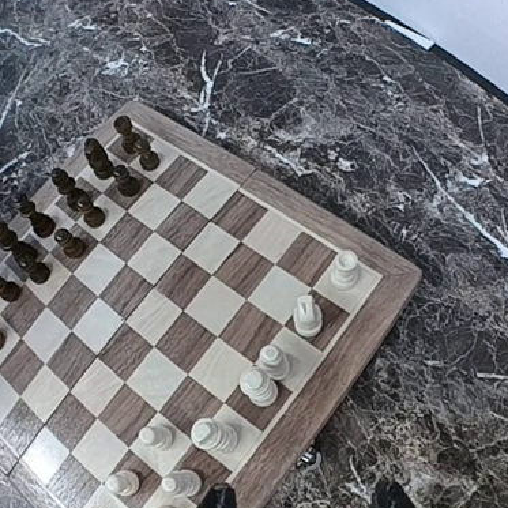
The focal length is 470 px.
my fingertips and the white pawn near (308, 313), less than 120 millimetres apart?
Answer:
No
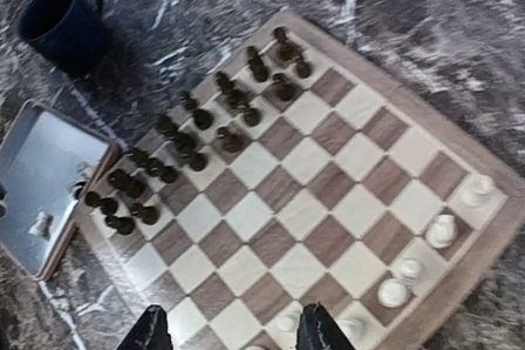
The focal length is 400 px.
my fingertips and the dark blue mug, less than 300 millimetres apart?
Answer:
No
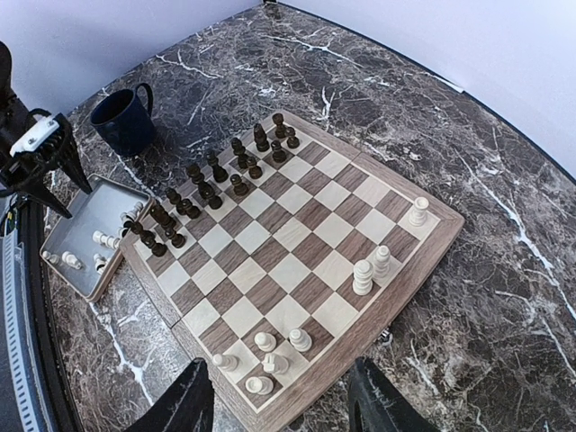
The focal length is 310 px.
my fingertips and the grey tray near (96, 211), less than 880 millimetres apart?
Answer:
Yes
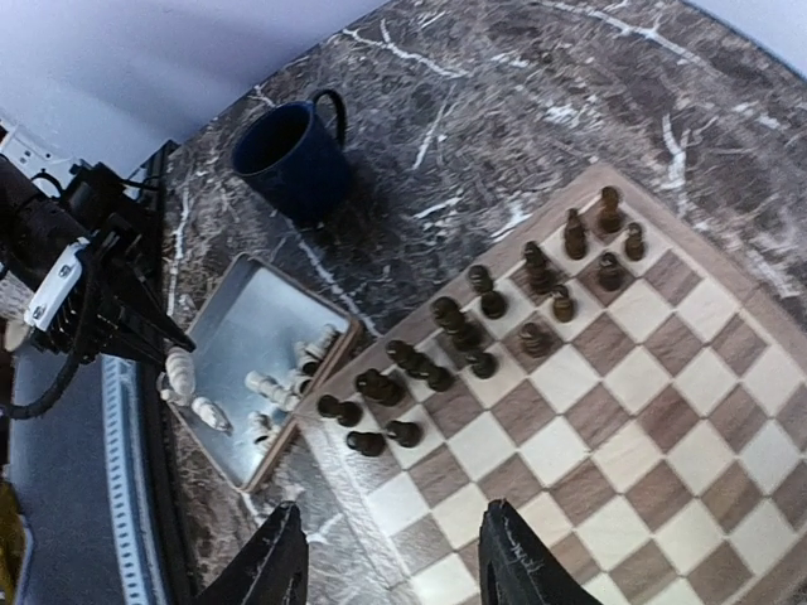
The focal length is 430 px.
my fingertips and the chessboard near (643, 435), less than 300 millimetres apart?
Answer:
Yes
